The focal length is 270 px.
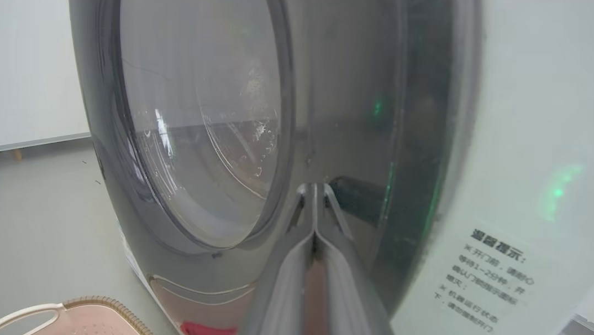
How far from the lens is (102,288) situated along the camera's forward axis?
57.0cm

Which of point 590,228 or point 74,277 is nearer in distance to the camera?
point 590,228

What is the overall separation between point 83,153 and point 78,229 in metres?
0.50

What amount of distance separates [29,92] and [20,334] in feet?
2.92

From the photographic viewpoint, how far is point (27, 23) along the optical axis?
802mm

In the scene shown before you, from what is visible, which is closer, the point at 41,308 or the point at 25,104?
the point at 41,308

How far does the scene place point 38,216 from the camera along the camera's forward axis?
72.2 cm

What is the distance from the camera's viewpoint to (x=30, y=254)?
0.61 meters

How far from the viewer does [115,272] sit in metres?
0.61

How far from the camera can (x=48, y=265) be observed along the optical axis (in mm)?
595

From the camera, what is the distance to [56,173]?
2.995ft

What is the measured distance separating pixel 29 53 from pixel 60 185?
435mm

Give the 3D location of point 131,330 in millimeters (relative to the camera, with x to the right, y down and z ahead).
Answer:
(-233, 229, 379)

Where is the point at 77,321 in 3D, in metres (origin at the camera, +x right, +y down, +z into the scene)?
(-0.323, 0.226, 0.391)

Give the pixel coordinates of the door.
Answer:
(348, 133)

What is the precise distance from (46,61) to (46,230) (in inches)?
22.99

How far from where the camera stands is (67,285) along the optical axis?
0.56 metres

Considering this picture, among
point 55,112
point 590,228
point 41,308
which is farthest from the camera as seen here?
point 55,112
